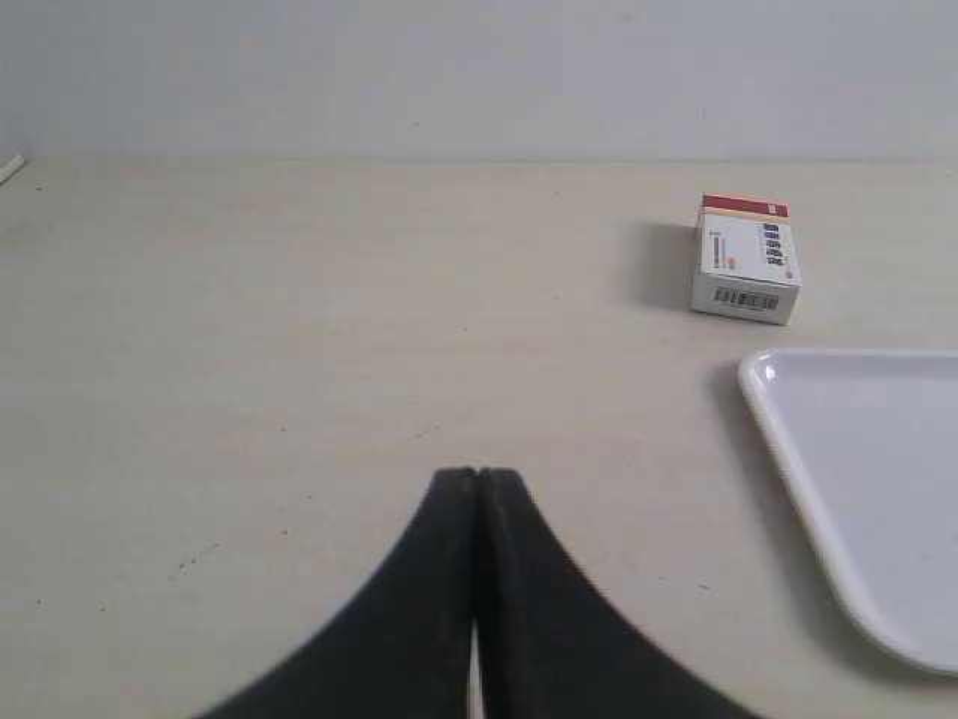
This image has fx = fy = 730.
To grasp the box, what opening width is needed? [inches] 2.4
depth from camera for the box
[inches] 18.5
